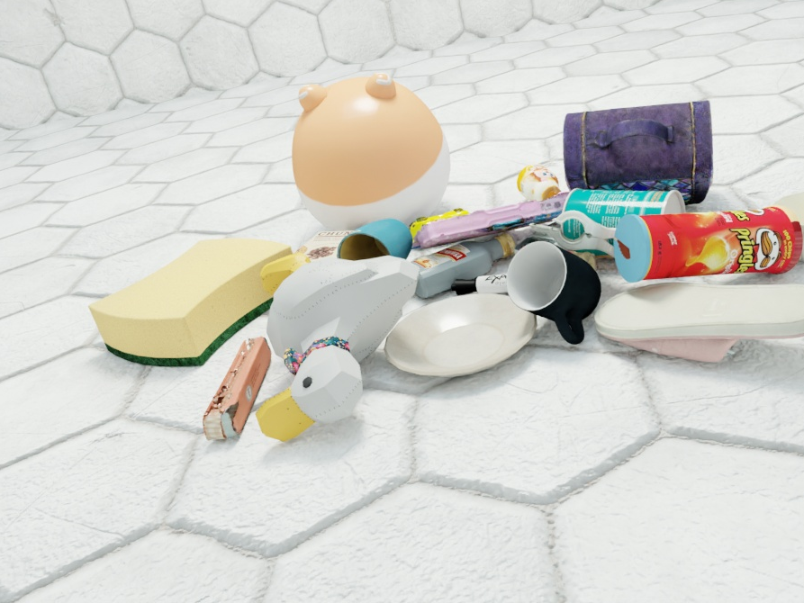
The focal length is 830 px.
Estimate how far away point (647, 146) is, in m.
1.149
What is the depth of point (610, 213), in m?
1.088
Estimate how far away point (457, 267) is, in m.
1.166
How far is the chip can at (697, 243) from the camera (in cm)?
100.2
